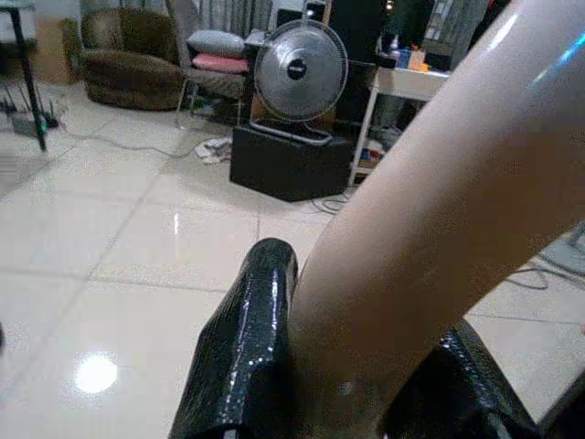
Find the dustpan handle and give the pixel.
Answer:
(439, 209)

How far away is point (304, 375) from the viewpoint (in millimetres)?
61

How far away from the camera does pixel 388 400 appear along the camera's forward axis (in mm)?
62

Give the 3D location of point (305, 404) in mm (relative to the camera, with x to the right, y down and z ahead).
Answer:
(3, 32, 62)

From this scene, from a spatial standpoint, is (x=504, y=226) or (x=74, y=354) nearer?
(x=504, y=226)

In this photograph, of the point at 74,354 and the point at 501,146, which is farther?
the point at 74,354

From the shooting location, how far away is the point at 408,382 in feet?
0.202

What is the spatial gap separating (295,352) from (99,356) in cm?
100.1

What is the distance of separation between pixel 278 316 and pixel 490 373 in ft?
0.121

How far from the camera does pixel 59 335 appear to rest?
0.923 metres

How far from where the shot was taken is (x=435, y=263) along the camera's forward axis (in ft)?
0.208

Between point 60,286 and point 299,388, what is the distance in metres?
1.202

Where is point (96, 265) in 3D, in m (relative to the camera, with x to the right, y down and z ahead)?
(-0.603, 0.156, 1.148)

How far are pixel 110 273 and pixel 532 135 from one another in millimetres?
1239

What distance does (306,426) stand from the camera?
0.064 m

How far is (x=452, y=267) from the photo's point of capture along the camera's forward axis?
63mm

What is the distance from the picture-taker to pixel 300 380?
6.2 centimetres

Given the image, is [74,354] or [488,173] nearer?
[488,173]
